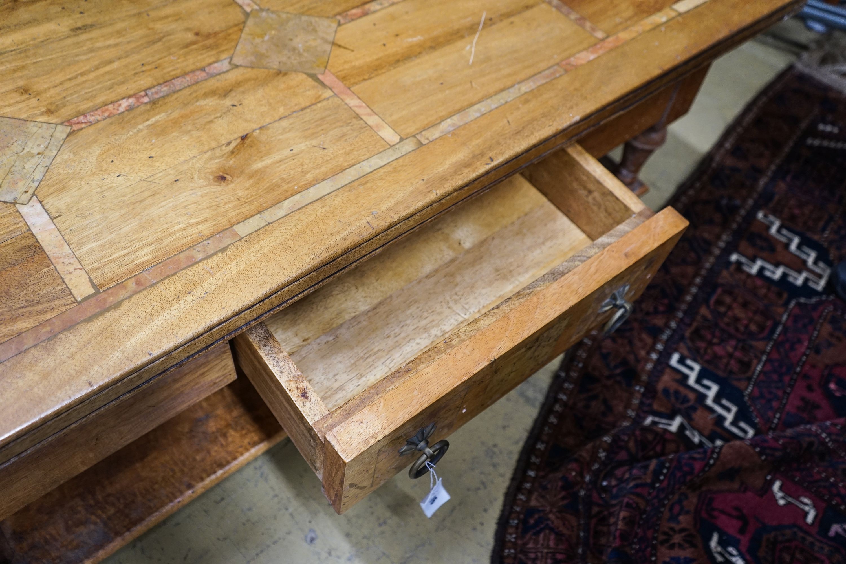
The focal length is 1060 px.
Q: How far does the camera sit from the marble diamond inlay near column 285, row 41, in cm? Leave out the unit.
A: 119.3
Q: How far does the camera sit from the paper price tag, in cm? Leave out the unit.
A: 116.0
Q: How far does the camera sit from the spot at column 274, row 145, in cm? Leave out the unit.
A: 109.7
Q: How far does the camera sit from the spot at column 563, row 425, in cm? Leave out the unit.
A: 141.6
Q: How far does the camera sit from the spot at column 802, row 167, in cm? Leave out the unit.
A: 176.5
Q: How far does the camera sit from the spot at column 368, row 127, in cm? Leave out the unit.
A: 112.3
